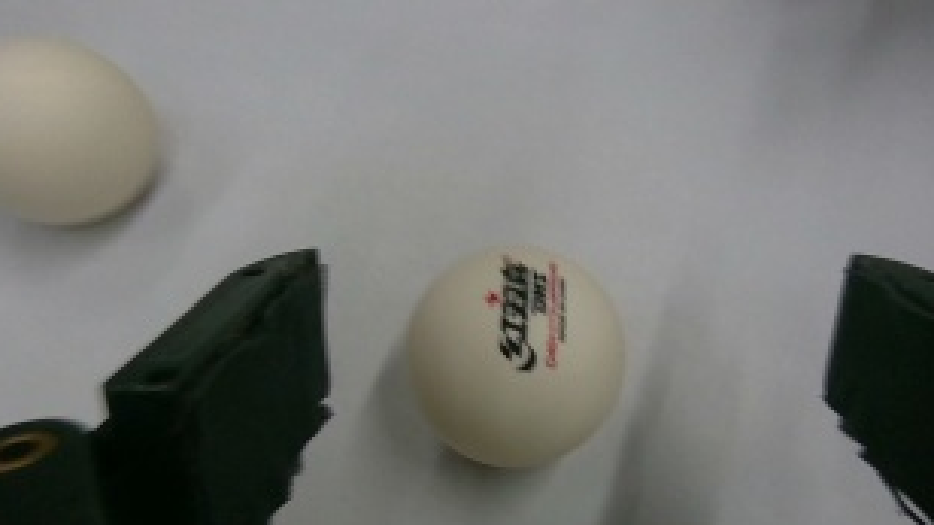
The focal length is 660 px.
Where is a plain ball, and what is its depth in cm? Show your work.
Position in the image: (47, 132)
Opposite edges: (40, 223), (59, 42)
Size in the image = √((59 - 40)² + (223 - 42)²) = 182 px
Actual size ≈ 3.8 cm
Distance from the camera = focal length × actual size / size in the image = 660 × 3.8 / 182 = 13.8 cm
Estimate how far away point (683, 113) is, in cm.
18.1
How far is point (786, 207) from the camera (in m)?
0.166
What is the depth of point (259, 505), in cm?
7.6
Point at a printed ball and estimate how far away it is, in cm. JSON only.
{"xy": [514, 356], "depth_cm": 10.3}
